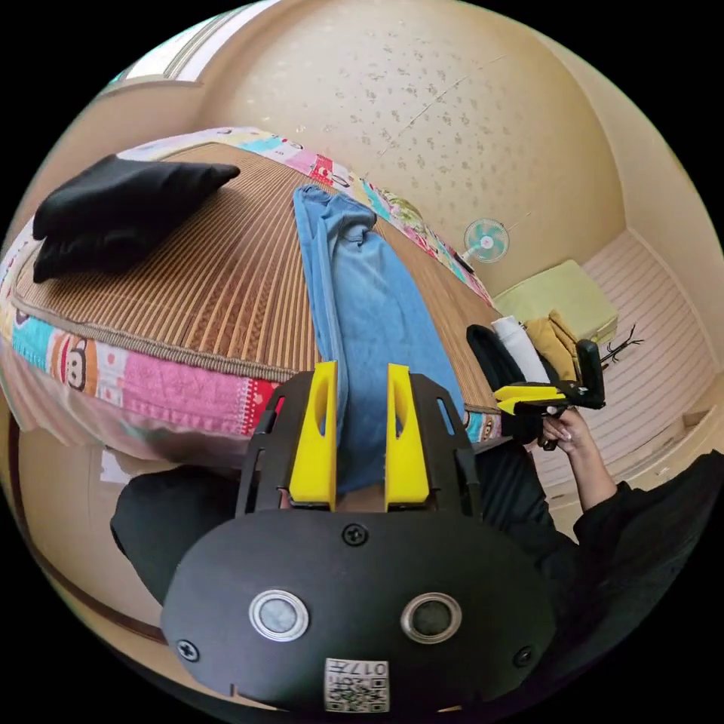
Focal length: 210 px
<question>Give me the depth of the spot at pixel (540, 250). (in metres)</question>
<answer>Around 1.527m.</answer>
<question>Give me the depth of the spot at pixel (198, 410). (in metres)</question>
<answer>Around 0.150m.</answer>
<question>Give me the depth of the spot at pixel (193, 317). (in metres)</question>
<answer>Around 0.164m.</answer>
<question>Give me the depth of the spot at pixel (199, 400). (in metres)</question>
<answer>Around 0.150m.</answer>
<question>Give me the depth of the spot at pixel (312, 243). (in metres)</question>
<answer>Around 0.329m.</answer>
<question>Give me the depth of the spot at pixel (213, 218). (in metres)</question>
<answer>Around 0.236m.</answer>
